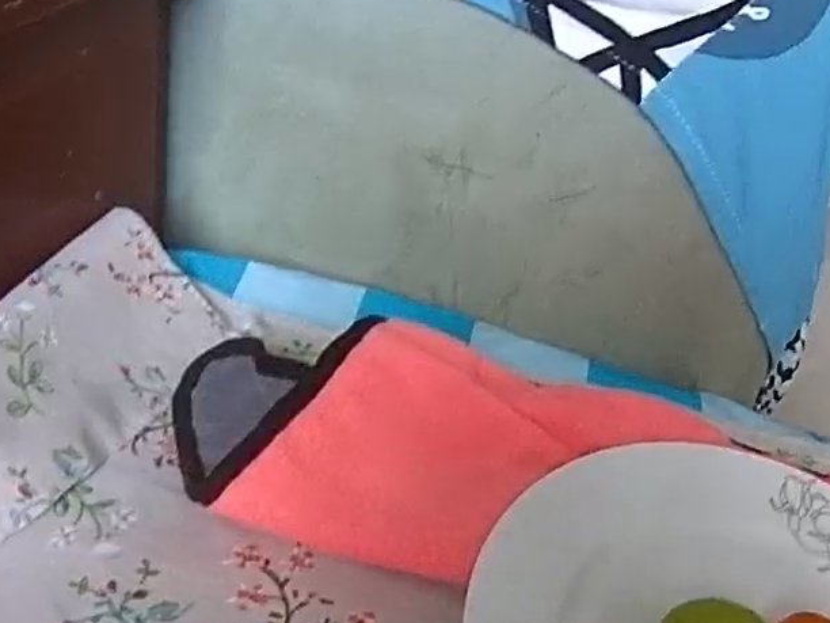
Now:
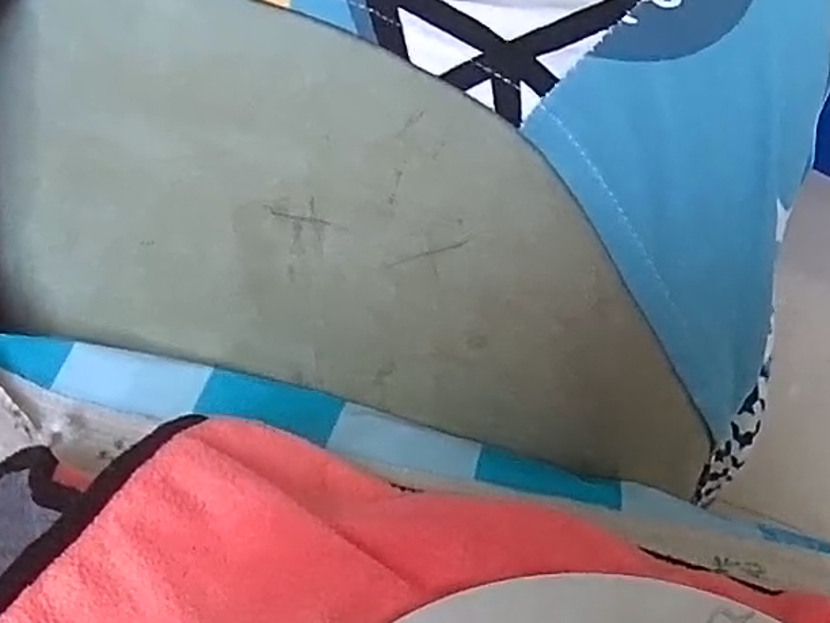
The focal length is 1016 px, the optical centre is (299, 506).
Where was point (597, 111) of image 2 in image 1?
[700, 96]
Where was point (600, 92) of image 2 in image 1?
[703, 81]
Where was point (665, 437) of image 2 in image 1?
[737, 357]
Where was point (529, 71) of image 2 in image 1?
[649, 61]
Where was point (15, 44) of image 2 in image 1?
[207, 3]
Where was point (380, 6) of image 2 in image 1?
[534, 1]
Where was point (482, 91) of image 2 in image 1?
[611, 74]
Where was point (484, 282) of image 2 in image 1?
[600, 225]
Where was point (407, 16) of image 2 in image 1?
[555, 12]
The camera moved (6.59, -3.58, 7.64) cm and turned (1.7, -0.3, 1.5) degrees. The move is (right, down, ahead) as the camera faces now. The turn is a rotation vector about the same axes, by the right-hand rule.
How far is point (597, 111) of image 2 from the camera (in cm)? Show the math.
In image 1: (700, 96)
Lens distortion: too large to triangulate
Estimated depth ≈ 29.0 cm
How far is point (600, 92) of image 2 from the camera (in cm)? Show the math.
In image 1: (703, 81)
Lens distortion: too large to triangulate
Estimated depth ≈ 28.6 cm
